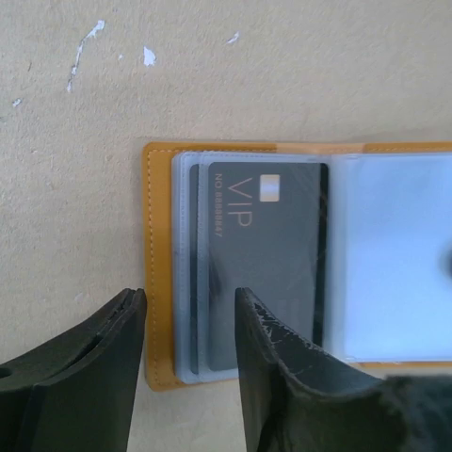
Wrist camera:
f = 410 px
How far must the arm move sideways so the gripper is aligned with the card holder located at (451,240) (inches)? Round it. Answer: Close to 4 inches to the right.
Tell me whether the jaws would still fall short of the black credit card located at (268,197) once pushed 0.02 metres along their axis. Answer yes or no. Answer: Yes
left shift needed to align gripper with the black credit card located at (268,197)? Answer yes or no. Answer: No
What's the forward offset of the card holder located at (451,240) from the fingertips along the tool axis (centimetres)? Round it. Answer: 3 centimetres.
